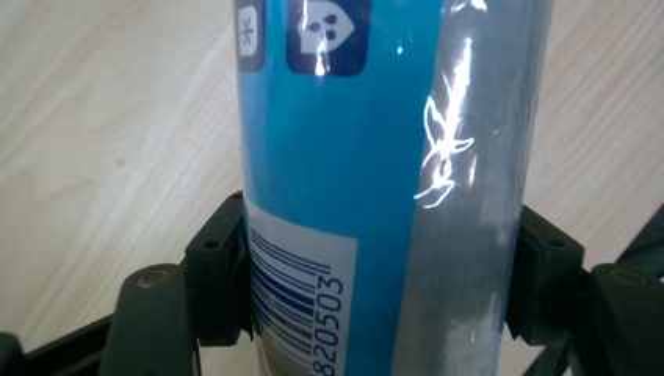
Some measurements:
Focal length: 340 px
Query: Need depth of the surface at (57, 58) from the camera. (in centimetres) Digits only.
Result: 13.3
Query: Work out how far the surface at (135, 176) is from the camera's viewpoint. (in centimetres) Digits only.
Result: 14.5
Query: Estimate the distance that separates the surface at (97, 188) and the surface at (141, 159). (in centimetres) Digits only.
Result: 2.2
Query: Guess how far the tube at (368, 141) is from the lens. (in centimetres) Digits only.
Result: 5.3
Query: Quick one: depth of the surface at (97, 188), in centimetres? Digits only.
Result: 14.3
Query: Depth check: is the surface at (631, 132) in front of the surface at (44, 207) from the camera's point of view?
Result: No.
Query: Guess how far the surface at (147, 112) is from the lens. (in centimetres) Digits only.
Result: 14.1
